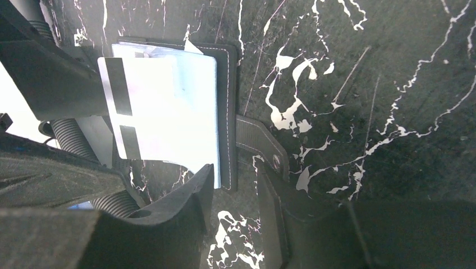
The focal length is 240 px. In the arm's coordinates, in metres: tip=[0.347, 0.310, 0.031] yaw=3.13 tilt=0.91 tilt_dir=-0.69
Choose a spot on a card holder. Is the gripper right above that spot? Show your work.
Card holder: at (226, 112)
Where the gripper would land: (250, 160)
Error right in the picture ~ -0.016 m
Error up in the picture ~ 0.031 m
Picture right, in the arm's axes = (cos(yaw), sin(yaw)) = (cos(3.13), sin(3.13)) = (-1.000, 0.012)
Picture up, in the arm's axes = (-sin(yaw), cos(yaw)) = (-0.012, -1.000)
Move = error right * picture right + error up * picture up = -0.016 * (-1.000, 0.012) + 0.031 * (-0.012, -1.000) = (0.016, -0.031) m
Target = tip + move = (0.347, 0.310) + (0.016, -0.031) = (0.363, 0.279) m
Length of the move = sqrt(0.016**2 + (-0.031)**2) = 0.035 m
Lined up (within 0.02 m)? 0.035 >= 0.02, so no
